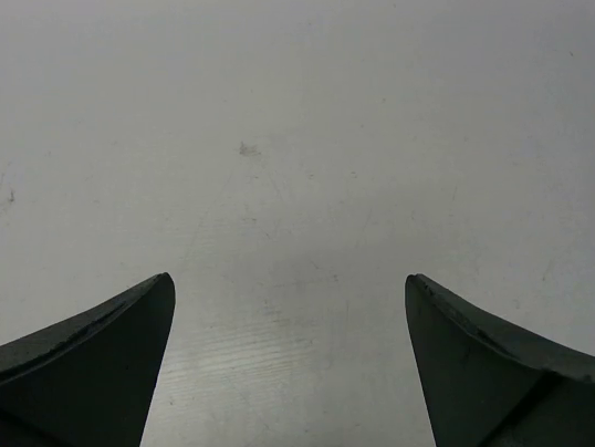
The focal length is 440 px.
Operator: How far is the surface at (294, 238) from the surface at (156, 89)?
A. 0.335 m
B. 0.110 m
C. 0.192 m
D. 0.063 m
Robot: C
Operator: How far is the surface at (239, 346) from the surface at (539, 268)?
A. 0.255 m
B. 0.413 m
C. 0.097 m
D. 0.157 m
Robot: A
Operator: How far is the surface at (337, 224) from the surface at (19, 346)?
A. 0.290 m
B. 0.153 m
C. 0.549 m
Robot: A
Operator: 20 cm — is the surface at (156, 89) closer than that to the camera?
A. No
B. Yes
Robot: A
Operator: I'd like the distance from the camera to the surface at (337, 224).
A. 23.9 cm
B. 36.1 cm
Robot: B
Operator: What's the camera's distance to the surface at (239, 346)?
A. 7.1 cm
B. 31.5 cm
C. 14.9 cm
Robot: B
